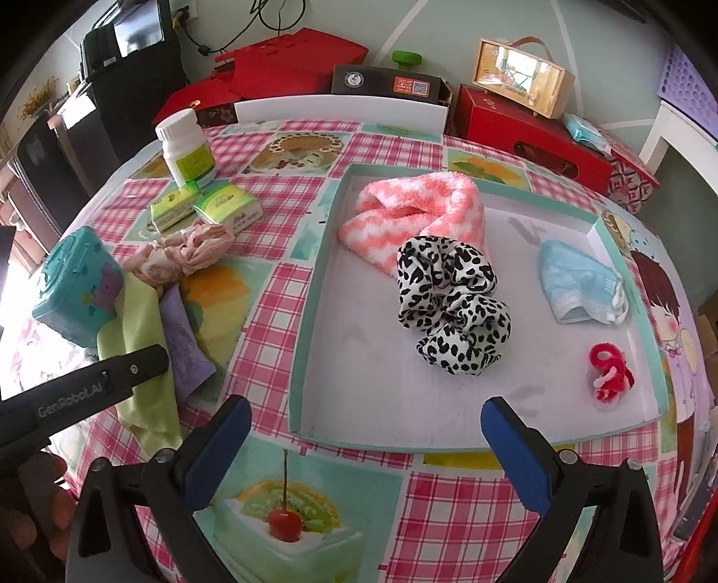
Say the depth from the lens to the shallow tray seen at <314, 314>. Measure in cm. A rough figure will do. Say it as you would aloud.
Seventeen centimetres
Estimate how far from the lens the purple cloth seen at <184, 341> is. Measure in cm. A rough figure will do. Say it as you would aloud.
Sixteen centimetres
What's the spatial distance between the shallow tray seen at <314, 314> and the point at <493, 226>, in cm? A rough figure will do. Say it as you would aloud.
Nineteen centimetres
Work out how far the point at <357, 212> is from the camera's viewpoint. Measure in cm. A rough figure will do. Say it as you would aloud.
Twenty-two centimetres
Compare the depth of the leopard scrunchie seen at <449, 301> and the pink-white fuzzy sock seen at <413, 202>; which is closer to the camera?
The leopard scrunchie
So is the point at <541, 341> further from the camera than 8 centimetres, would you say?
Yes
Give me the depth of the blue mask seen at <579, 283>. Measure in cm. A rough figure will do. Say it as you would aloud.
Seventeen centimetres
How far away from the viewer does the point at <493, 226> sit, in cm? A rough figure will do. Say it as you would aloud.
Twenty-three centimetres
